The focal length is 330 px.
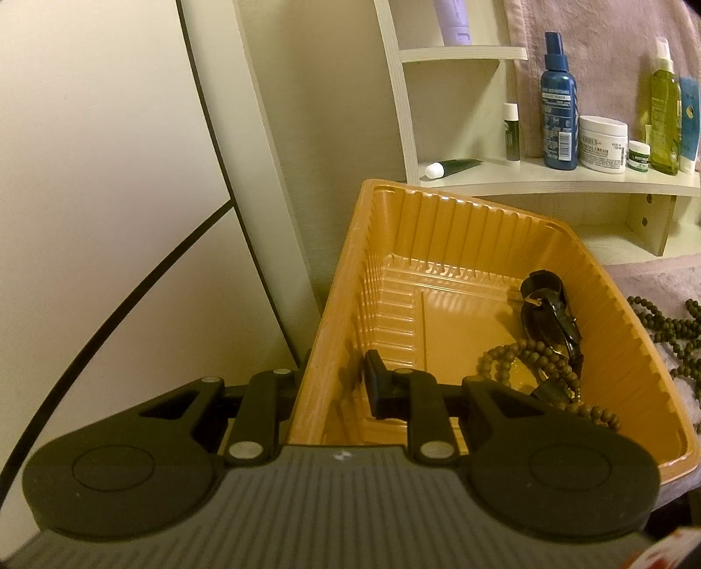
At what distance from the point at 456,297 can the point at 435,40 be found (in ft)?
0.943

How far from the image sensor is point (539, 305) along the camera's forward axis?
0.220 meters

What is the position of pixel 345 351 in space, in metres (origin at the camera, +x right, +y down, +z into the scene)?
(0.003, 0.029, 0.131)

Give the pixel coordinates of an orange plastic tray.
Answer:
(438, 218)

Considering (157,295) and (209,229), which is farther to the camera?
(209,229)

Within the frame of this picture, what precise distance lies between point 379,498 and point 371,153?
39.6 cm

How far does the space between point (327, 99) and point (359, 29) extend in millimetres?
98

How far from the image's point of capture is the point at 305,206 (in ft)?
1.450

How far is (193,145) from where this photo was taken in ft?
1.052

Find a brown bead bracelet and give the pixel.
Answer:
(529,360)

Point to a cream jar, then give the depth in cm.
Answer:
[602, 145], 25.3 cm

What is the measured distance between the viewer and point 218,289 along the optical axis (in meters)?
0.372

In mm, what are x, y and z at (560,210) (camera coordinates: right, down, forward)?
(305, -95, 369)

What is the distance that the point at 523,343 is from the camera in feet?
0.703

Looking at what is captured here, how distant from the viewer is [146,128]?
0.827 feet

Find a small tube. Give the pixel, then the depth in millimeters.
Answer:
(453, 166), 326 millimeters

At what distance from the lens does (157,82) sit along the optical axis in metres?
0.253

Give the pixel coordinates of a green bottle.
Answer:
(664,117)

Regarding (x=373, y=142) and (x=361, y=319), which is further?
(x=373, y=142)

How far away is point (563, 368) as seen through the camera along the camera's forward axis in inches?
7.16

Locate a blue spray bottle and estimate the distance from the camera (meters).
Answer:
[558,114], 0.257 meters

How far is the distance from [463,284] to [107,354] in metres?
0.322

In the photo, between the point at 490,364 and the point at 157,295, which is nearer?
the point at 490,364
